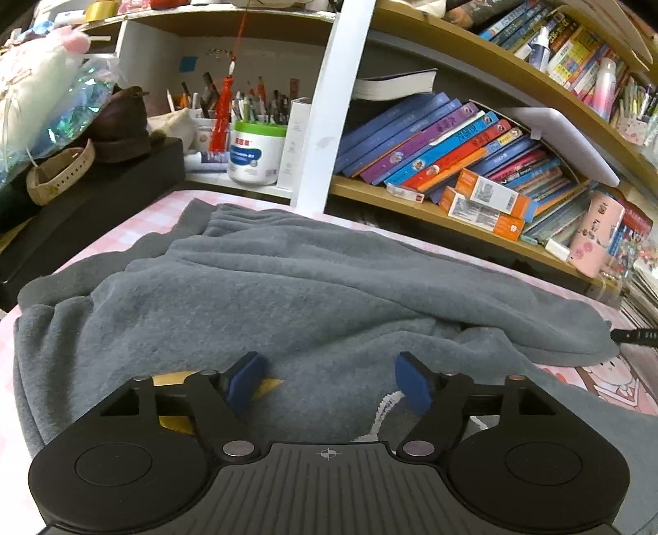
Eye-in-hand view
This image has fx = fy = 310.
From the camera's viewpoint, the closer of point <150, 159> and point <269, 122> is point <150, 159>.
Between point <211, 428> and point <557, 241>, the one more in the foreground is point <211, 428>.
Of point <470, 41> and point <578, 199>, the one nearer the lens is point <470, 41>.
The z-distance from the camera to point <338, 72> is 323 mm.
